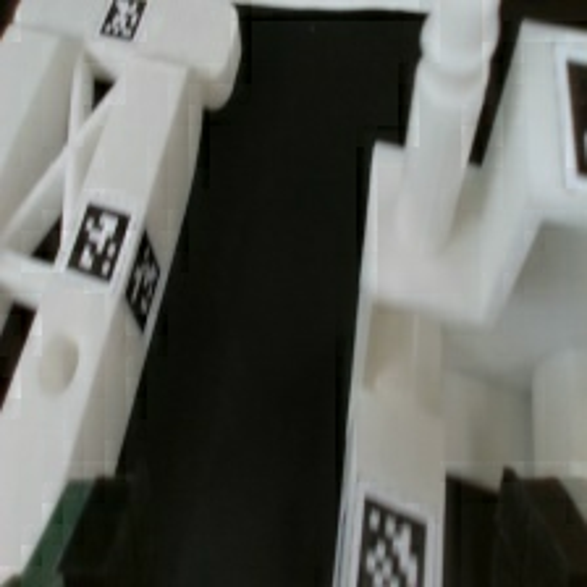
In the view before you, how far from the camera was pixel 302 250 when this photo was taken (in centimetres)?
19.9

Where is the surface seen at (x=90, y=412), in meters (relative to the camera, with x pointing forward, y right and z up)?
(0.154, -0.077, -0.026)

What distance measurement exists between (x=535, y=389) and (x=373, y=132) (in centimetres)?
10.5

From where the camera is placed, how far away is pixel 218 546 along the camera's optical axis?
161mm

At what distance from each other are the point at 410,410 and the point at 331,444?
39 millimetres

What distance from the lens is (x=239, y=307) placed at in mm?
192

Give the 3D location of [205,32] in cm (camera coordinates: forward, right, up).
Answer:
(21.8, -4.8, 7.6)

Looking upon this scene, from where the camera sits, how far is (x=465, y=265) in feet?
0.363

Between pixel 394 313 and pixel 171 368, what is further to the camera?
pixel 171 368

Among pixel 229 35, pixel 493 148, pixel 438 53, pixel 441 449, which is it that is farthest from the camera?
pixel 229 35

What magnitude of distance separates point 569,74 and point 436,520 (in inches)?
3.15

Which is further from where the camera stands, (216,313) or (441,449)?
(216,313)

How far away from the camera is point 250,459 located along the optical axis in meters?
0.170

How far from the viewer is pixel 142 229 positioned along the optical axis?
0.578 feet

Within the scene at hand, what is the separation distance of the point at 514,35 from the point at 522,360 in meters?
0.130

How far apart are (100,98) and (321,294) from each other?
13.5 cm

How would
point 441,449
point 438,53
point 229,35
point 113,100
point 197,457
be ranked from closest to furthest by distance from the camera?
point 438,53 → point 441,449 → point 197,457 → point 113,100 → point 229,35

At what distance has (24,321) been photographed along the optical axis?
0.194 meters

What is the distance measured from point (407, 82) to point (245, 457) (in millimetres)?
144

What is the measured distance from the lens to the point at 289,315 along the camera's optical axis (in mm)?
189

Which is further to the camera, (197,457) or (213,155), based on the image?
(213,155)

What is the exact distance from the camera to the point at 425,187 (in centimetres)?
10.3

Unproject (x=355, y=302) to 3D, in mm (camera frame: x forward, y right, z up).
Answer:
(190, 26, -4)
